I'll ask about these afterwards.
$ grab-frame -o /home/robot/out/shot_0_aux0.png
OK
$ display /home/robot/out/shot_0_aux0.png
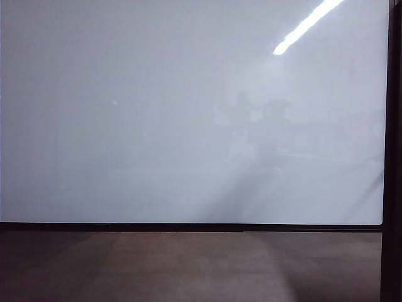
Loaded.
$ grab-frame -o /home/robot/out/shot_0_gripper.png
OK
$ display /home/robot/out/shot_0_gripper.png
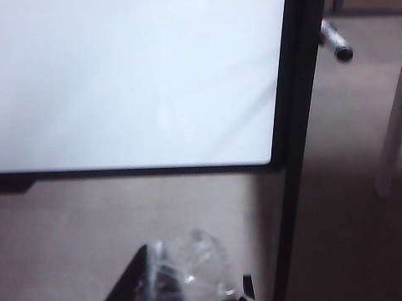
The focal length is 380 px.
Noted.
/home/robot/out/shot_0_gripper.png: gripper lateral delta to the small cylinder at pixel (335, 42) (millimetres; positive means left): -161
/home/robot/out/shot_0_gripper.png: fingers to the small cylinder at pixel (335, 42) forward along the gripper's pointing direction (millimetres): 329
